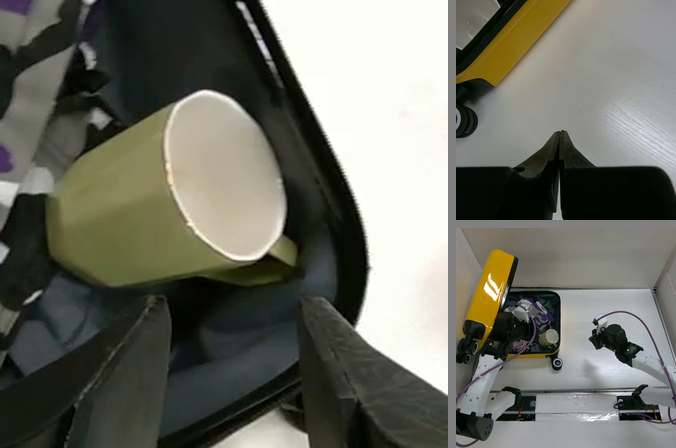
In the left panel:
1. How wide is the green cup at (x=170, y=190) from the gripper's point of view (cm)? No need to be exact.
I'd estimate 8 centimeters.
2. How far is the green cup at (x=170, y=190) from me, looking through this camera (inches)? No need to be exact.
10 inches, roughly.
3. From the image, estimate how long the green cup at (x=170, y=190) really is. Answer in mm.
It comes to about 118 millimeters.
